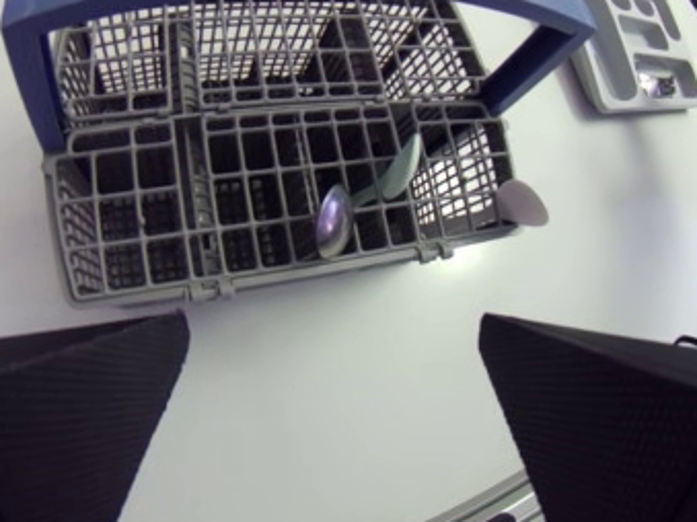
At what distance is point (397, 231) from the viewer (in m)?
0.219

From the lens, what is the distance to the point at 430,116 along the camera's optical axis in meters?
0.227

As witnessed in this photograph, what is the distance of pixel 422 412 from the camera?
327mm

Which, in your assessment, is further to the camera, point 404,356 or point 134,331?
point 404,356

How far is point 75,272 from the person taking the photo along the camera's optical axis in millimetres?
161

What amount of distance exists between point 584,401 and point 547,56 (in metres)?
0.163

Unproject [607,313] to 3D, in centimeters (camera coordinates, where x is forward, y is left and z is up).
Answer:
(40.2, -25.1, -5.7)

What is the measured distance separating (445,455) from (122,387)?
305mm

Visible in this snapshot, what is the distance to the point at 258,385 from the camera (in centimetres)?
29.3

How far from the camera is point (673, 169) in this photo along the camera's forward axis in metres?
0.481

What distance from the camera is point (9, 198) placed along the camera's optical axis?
0.828 ft

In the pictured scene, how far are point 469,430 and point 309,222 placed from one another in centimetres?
23.3

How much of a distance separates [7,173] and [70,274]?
170mm

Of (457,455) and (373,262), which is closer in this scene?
(373,262)

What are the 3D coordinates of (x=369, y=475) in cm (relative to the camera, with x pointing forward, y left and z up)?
(30.7, -1.5, -15.4)

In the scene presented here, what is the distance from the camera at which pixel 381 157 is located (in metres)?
0.208

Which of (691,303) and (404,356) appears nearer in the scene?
(404,356)
